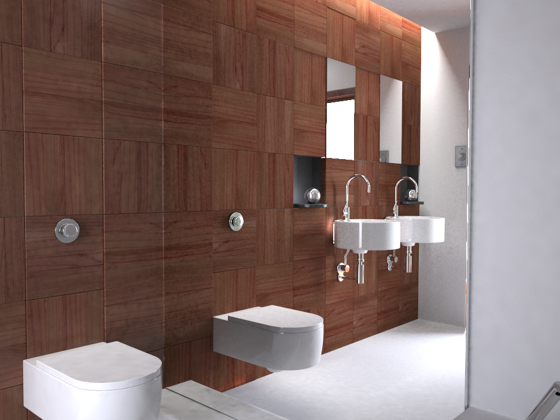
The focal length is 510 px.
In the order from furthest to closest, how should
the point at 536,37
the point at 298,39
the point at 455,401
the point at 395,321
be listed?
the point at 298,39, the point at 395,321, the point at 455,401, the point at 536,37

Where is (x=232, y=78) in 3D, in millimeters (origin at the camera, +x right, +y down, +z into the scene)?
(-189, -522, 2037)

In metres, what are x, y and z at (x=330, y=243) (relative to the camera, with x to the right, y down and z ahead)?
(0.17, 0.11, 1.73)

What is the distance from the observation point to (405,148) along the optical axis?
153cm

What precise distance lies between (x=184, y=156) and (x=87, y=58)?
554 millimetres

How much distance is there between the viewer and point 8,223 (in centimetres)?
189

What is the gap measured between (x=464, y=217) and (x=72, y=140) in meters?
1.52

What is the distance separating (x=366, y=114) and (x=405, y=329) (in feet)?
2.21

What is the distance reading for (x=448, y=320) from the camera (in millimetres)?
1450

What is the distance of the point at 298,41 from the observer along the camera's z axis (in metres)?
1.80

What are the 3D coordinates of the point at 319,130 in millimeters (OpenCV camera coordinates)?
(133, -271, 1748)

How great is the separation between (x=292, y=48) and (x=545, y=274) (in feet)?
3.61

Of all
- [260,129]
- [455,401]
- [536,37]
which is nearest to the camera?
[536,37]

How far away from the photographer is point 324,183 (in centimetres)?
174

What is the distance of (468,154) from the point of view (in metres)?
1.40

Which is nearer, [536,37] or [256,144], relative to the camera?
[536,37]

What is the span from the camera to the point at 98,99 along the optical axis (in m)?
2.13

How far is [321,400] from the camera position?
1.77m

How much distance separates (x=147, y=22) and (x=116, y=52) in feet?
0.74

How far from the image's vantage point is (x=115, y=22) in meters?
2.18

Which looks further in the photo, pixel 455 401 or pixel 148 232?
pixel 148 232

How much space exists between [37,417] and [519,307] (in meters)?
1.78

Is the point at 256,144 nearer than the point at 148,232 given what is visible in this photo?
Yes
